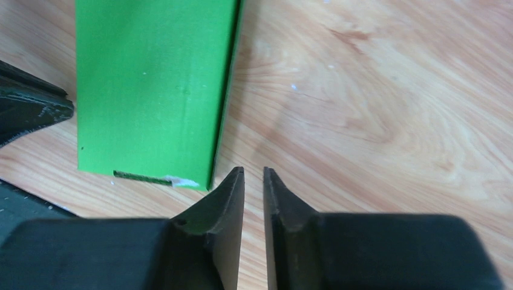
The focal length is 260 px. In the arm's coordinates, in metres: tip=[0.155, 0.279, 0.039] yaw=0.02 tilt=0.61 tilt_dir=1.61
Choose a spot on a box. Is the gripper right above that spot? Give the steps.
Box: pixel (155, 45)
Going straight down, the gripper lands at: (246, 159)
Offset right in the image ≈ -0.044 m
Offset up in the image ≈ 0.072 m
Image right, in the arm's axes = (cos(yaw), sin(yaw)) = (cos(0.02), sin(0.02)) = (1.000, 0.020)
Image up, in the arm's axes = (-sin(yaw), cos(yaw)) = (-0.020, 1.000)
Move = offset right × image right + offset up × image up = -0.044 × (1.000, 0.020) + 0.072 × (-0.020, 1.000) = (-0.045, 0.071) m
New position = tip + move = (0.155, 0.279) + (-0.045, 0.071) = (0.110, 0.350) m
Length of the move = √((-0.045)² + 0.071²) = 0.084 m
Lined up (within 0.02 m)? 0.084 ≥ 0.02, so no
